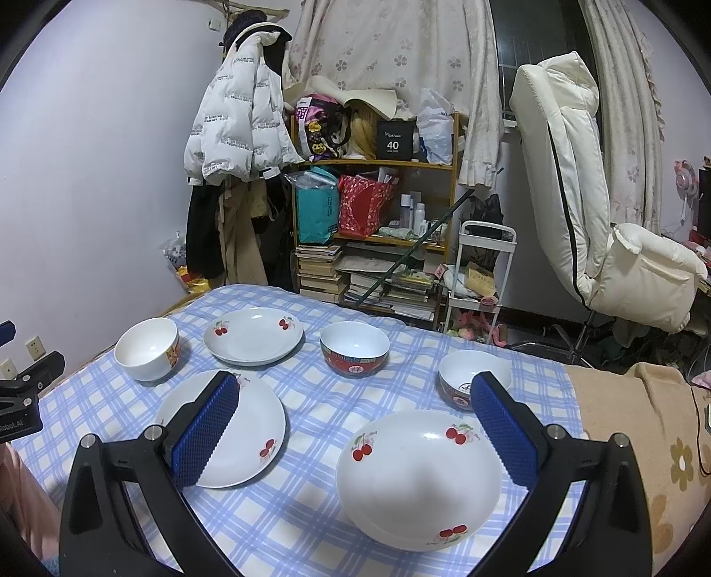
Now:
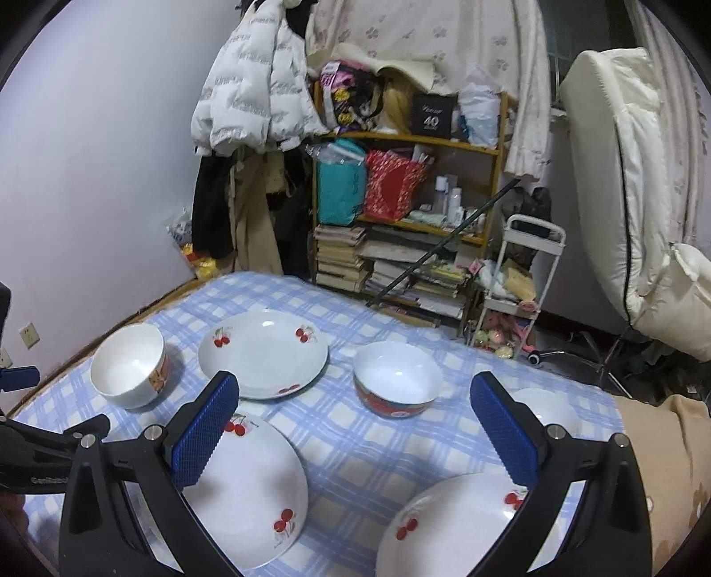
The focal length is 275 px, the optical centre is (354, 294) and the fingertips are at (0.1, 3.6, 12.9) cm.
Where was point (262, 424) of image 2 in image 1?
[254, 379]
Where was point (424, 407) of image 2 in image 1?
[375, 364]
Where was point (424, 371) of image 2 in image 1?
[375, 339]
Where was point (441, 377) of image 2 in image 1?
[392, 347]
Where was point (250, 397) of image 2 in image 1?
[245, 365]
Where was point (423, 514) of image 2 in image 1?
[376, 441]
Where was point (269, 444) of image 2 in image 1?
[258, 395]
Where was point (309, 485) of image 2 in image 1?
[288, 423]
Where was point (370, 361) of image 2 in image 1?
[333, 333]
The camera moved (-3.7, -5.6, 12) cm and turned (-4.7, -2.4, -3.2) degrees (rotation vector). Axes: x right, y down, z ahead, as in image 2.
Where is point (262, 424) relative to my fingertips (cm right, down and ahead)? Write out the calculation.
Match in image 1: (254, 379)
Lens distortion: too large to triangulate
Depth ≈ 26.0 cm
Right of the camera ≈ -9.9 cm
Down from the camera ≈ 14.1 cm
Offset = (right, down, depth) - fingertips = (-9.9, 14.1, 26.0) - (0.1, 3.6, 12.9) = (-10.0, 10.5, 13.1) cm
Between the fingers? no
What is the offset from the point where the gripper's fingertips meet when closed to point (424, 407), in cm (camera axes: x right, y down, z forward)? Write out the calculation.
Match in image 1: (375, 364)
Lens distortion: too large to triangulate
Depth ≈ 28.3 cm
Right of the camera ≈ 7.8 cm
Down from the camera ≈ 12.7 cm
Offset = (right, down, depth) - fingertips = (7.8, 12.7, 28.3) - (0.1, 3.6, 12.9) = (7.7, 9.1, 15.4) cm
Between the fingers? no
